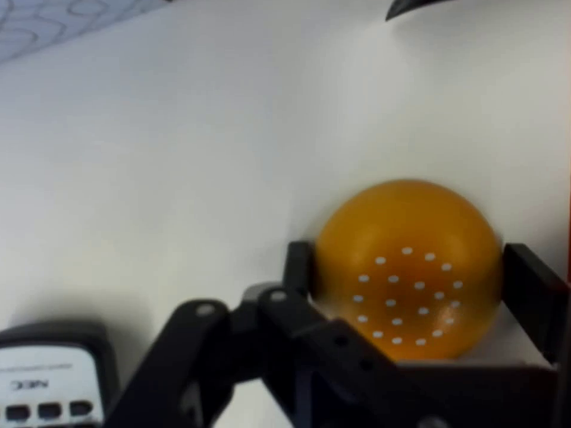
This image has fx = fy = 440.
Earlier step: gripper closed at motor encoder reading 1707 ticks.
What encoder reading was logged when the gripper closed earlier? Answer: 1707 ticks
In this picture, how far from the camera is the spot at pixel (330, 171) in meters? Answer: About 0.161 m
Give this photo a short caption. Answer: Gripper holding a dotted toy bun
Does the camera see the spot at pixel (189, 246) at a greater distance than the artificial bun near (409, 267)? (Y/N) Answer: Y
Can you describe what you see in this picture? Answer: A black gripper holds a shiny orange-brown toy bun with white dots on top, over a white surface with part of a black and white NEC remote at the lower left.
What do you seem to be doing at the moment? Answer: I seem to be picking up or placing a round, bun-like object.
